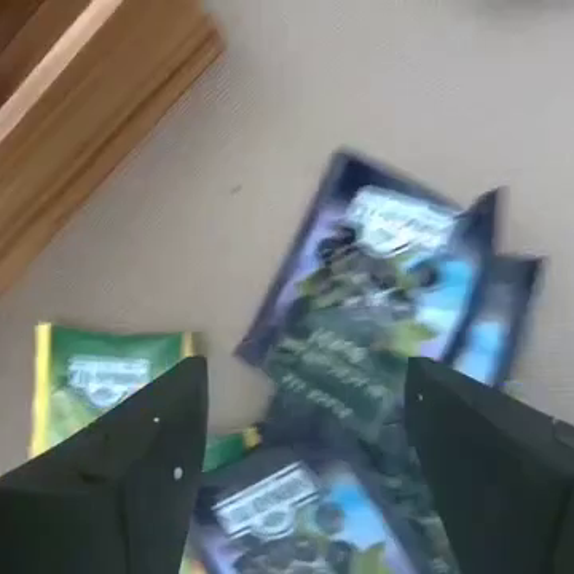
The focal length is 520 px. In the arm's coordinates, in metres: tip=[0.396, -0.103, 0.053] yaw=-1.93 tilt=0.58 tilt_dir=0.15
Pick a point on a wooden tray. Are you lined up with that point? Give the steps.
Wooden tray: pixel (134, 48)
Going straight down, the gripper lands at: (347, 374)
Offset right in the picture ≈ -0.061 m
Offset up in the picture ≈ 0.101 m
Picture right, in the arm's axes = (cos(yaw), sin(yaw)) = (cos(-1.93), sin(-1.93)) = (-0.352, -0.936)
Picture up, in the arm's axes = (-sin(yaw), cos(yaw)) = (0.936, -0.352)
Move = offset right × picture right + offset up × picture up = -0.061 × (-0.352, -0.936) + 0.101 × (0.936, -0.352) = (0.116, 0.022) m
Goal = tip + move = (0.396, -0.103) + (0.116, 0.022) = (0.512, -0.081) m
Distance to move = √(0.116² + 0.022²) = 0.118 m
Lined up (within 0.02 m)? 0.118 ≥ 0.02, so no
